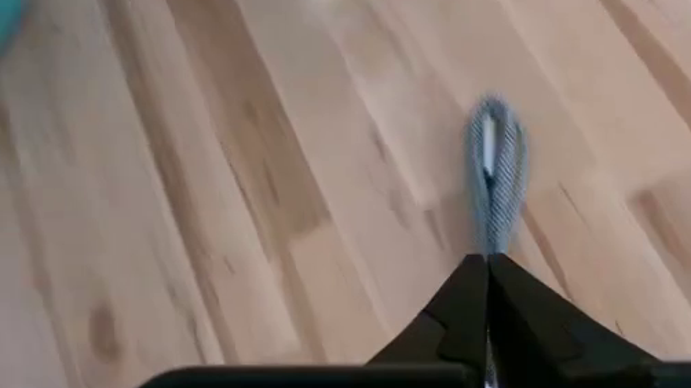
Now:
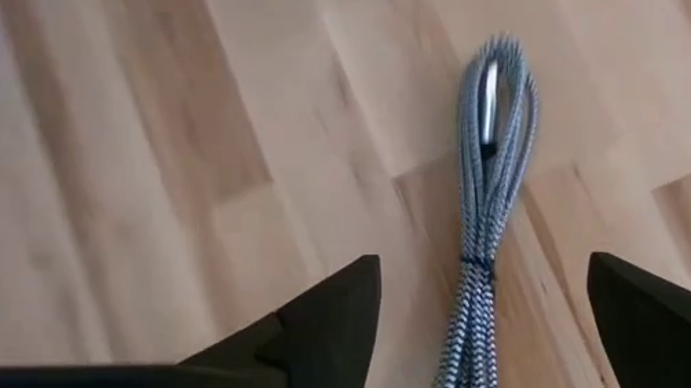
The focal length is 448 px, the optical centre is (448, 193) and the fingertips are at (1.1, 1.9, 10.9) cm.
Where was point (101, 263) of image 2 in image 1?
[213, 290]
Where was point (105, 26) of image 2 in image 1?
[207, 113]
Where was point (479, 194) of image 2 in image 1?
[488, 212]
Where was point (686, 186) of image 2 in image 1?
[655, 193]
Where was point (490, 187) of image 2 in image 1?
[496, 206]
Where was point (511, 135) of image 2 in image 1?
[508, 167]
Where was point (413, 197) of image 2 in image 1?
[439, 223]
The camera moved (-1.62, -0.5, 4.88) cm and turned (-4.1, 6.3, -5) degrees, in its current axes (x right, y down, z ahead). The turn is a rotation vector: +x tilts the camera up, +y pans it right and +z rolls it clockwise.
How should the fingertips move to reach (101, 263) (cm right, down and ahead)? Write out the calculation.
In image 1: (213, 290)
Lens distortion: too large to triangulate
Depth ≈ 17.8 cm
Right of the camera ≈ -14.0 cm
Down from the camera ≈ 2.8 cm
From the fingertips = (right, down, depth) - fingertips = (-14.0, 2.8, 17.8) - (1.1, 1.9, 10.9) = (-15.1, 0.9, 6.9) cm
Between the fingers? no
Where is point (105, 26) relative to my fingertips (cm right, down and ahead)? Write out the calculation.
In image 1: (207, 113)
Lens distortion: small
Without the rotation = (207, 113) rotated by (4.1, -6.3, 5) degrees = (144, 48)
Shift in x = 144 - 105 = 39 px
Pixels from centre = 144 - 448 = -304 px
Depth = (focal length * move right - pixels from centre * move ahead) / shift = (448 * (-1.62) - (-304) * 4.88) / 39 = (-725.76 - (-1483.52)) / 39 = 757.76 / 39 = 19.4 cm
Right of the camera ≈ -15.1 cm
Down from the camera ≈ -7.3 cm
From the fingertips = (right, down, depth) - fingertips = (-15.1, -7.3, 19.4) - (1.1, 1.9, 10.9) = (-16.2, -9.2, 8.5) cm
Between the fingers? no
